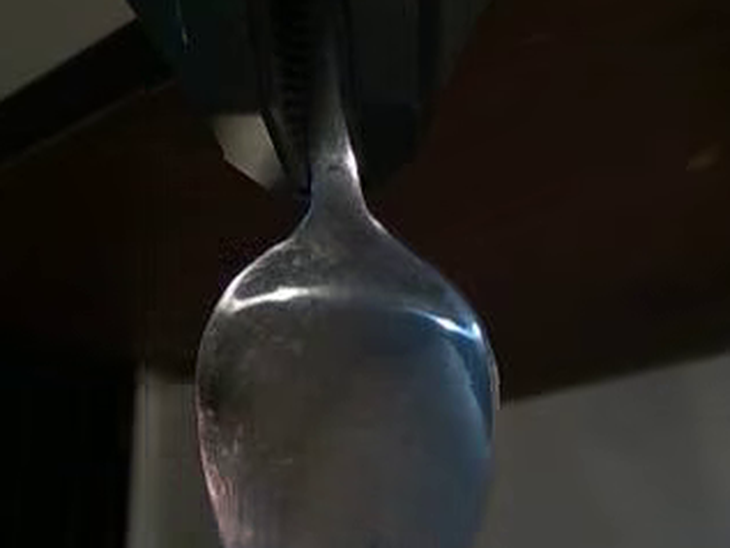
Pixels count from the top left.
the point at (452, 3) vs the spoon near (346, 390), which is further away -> The spoon near (346, 390) is further.
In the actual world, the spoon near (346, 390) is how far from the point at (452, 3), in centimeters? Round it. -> Around 6 cm, point to point.
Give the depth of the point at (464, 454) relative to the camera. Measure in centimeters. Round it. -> 12 cm from the camera.
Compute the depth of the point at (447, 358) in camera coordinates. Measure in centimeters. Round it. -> Approximately 12 cm.
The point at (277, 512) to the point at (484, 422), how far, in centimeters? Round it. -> Estimated: 3 cm.
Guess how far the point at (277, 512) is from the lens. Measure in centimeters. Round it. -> Depth: 12 cm.
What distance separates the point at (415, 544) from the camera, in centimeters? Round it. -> It's about 12 cm away.
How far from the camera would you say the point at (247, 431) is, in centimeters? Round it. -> Its depth is about 12 cm.
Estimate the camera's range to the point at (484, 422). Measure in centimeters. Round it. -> I'd estimate 13 cm.
